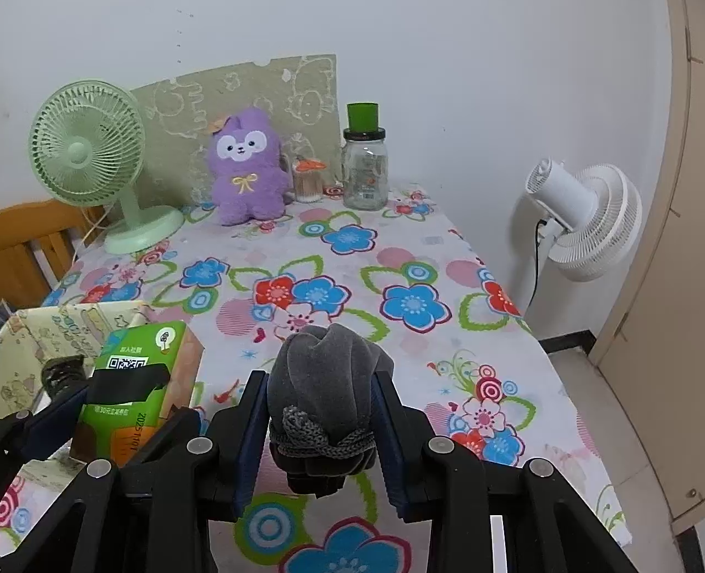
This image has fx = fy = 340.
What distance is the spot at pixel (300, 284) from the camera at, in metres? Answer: 0.42 m
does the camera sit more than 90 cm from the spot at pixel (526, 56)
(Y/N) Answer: N
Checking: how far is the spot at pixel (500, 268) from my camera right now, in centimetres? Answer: 91 cm
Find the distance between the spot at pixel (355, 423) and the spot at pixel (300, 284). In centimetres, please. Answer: 33 cm
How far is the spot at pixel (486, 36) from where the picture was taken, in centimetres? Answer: 54 cm
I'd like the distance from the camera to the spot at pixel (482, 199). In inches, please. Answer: 31 in
